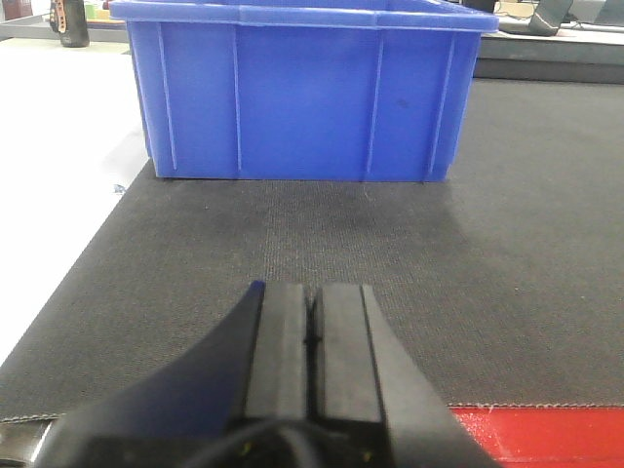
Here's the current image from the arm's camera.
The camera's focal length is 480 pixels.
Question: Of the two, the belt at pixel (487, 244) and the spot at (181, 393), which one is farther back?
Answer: The belt at pixel (487, 244)

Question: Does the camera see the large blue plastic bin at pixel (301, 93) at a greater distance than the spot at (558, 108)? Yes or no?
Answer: No

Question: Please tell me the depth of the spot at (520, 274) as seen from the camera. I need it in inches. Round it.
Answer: ~14 in

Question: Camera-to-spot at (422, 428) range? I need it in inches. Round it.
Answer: ~3 in

